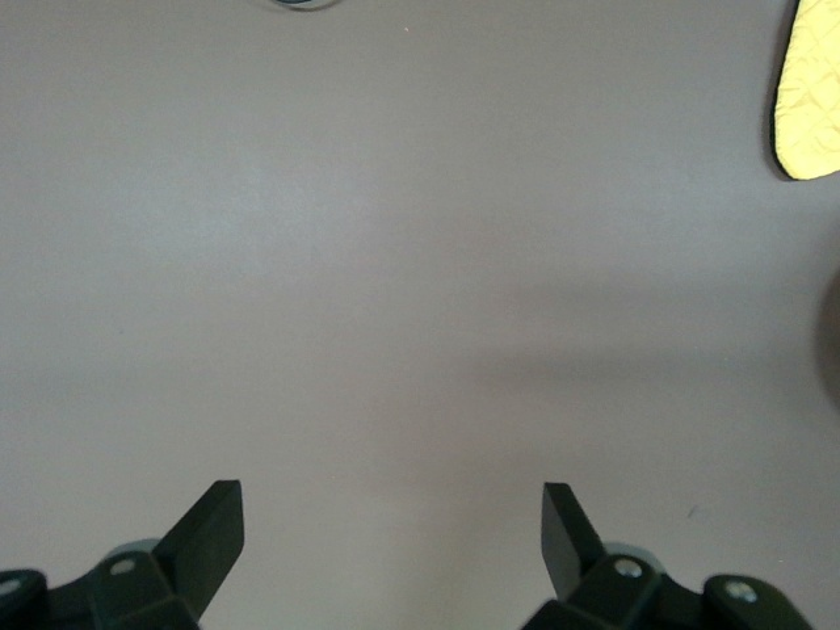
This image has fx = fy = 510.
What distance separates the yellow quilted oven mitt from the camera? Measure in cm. roughly 56.5 cm
